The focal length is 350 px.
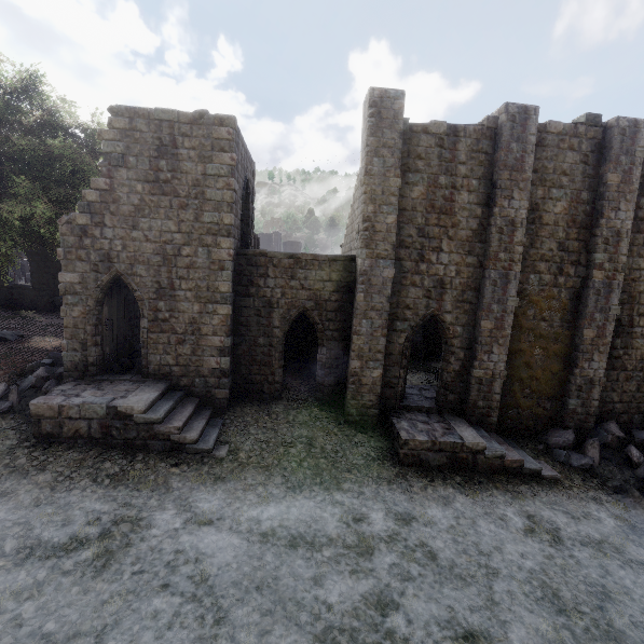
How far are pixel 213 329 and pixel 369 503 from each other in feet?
26.6

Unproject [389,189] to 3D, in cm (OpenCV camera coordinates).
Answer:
(252, -492, 1266)

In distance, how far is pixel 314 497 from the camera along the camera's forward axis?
417 inches

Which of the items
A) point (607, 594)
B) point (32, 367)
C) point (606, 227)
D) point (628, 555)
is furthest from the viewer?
point (32, 367)

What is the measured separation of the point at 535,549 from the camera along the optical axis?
32.2 ft

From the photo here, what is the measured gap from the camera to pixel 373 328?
1346 cm

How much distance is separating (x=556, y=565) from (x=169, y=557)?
33.0 ft

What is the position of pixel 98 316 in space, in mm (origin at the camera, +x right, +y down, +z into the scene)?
(-8324, -215, 13005)

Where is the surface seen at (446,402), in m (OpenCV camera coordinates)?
(5.18, 3.36, 14.39)

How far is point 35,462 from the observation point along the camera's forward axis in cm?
1024

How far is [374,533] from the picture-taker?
9.72 m

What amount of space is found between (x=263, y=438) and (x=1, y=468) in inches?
292

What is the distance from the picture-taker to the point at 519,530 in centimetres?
1035

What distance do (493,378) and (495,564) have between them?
6.74 meters

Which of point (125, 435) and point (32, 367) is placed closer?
point (125, 435)

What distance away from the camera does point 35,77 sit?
47.4 feet

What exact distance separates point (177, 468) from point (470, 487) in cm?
960

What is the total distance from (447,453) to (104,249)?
46.8 ft

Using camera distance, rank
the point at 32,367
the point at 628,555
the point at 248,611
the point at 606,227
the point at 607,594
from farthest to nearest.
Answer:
the point at 32,367 → the point at 606,227 → the point at 628,555 → the point at 607,594 → the point at 248,611

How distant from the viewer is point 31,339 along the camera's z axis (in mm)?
17642

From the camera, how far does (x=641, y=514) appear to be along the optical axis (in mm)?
11532

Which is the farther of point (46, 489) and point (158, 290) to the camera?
point (158, 290)
